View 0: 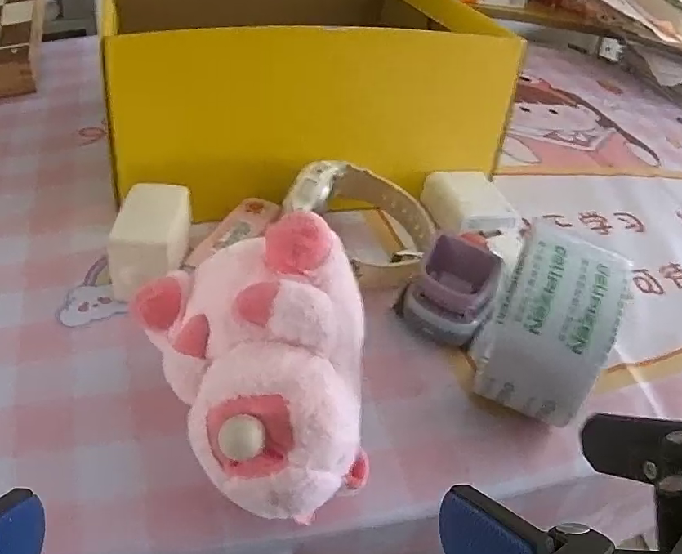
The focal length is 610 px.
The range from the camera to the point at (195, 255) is 30.3 cm.
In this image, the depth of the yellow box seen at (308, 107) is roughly 32.1 cm.
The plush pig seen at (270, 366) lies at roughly 19.1 cm from the camera.
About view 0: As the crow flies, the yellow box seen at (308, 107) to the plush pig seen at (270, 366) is 17.8 cm.
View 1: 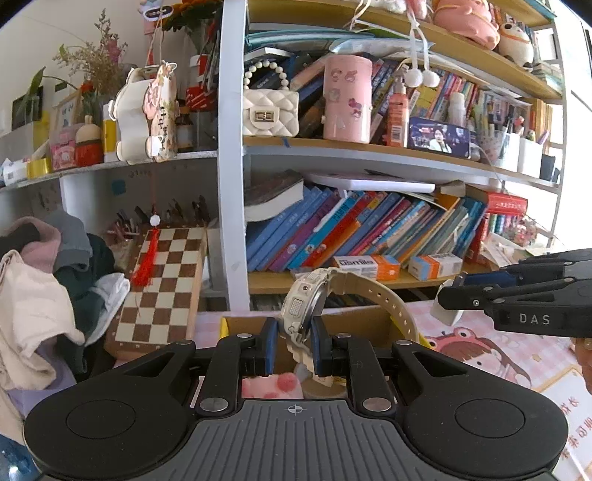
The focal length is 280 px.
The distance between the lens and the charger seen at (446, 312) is 17.9 cm.
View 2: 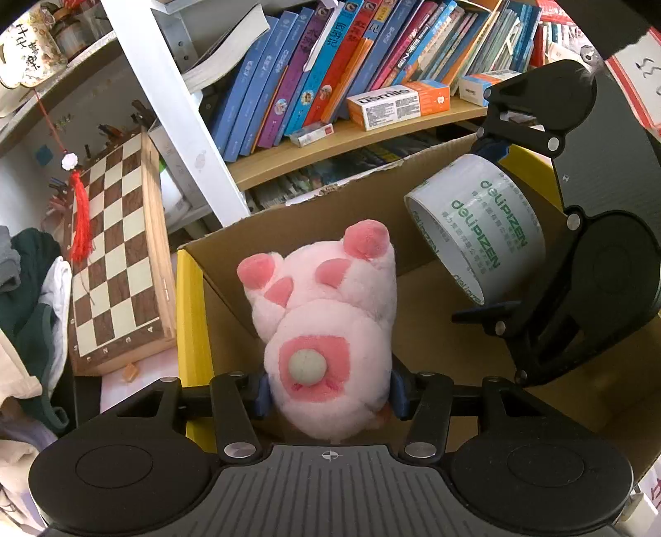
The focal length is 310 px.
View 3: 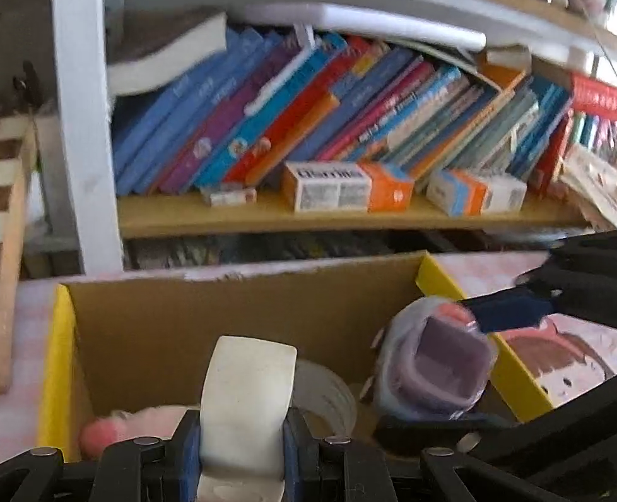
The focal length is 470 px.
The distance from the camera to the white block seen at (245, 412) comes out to 13.3 cm.
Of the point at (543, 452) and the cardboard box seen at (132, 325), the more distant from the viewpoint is the cardboard box seen at (132, 325).
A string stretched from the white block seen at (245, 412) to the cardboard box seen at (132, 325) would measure 15.7 cm.
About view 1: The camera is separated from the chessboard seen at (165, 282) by 43.8 cm.
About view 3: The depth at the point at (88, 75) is 34.8 cm.
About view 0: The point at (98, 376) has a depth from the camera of 25.3 cm.
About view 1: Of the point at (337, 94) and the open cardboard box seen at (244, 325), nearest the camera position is the open cardboard box seen at (244, 325).
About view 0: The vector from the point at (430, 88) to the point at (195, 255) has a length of 16.3 cm.
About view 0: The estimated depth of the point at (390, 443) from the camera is 25.0 cm.
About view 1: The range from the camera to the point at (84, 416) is 4.2 cm.
